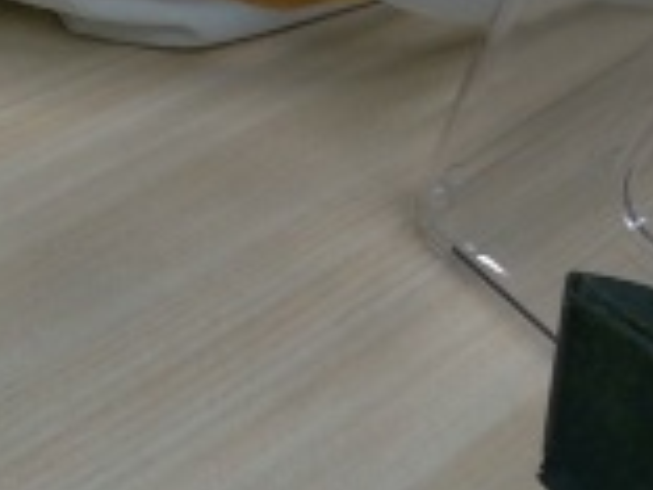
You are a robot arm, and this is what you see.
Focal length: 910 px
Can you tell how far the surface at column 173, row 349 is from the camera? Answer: 0.164 m
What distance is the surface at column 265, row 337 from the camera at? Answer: 0.169 m
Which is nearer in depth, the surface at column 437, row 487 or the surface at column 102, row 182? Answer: The surface at column 437, row 487
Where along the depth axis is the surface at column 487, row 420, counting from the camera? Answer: 0.168 m
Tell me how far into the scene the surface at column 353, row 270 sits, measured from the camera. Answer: 0.183 m
